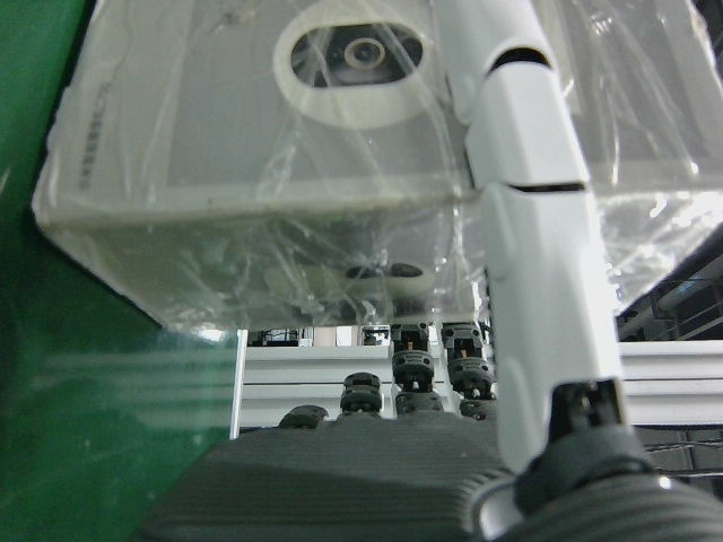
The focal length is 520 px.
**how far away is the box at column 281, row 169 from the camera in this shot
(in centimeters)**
12.3 cm.

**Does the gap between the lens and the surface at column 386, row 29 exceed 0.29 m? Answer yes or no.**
No.

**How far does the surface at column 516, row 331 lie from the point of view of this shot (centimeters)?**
7.7 cm.

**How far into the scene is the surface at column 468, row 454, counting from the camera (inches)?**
4.0 in.

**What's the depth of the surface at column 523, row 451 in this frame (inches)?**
3.0 in.

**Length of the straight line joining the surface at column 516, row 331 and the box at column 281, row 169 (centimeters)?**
7.0 cm.

